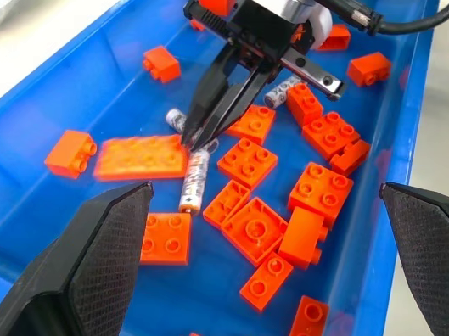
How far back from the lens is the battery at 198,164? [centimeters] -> 22.6 centimeters
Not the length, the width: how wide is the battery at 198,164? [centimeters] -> 1.4 centimeters
